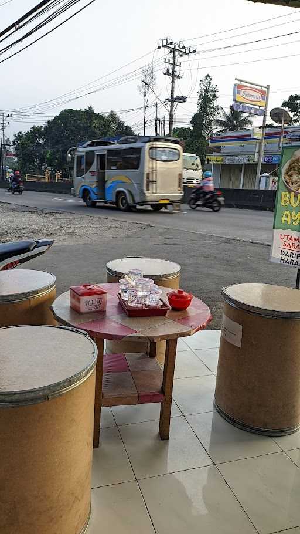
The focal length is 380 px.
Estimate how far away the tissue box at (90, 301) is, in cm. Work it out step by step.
Edge pixels: (69, 299), (106, 299)
True span ≈ 22.5 cm
Apparent span = 106 − 69 = 37 px
Depth = focal length × true span ÷ apparent span = 380 × 22.5 ÷ 37 = 231.1 cm
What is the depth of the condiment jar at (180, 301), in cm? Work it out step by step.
Edge pixels: (167, 298), (192, 298)
True span ≈ 15.7 cm
Apparent span = 192 − 167 = 25 px
Depth = focal length × true span ÷ apparent span = 380 × 15.7 ÷ 25 = 238.6 cm
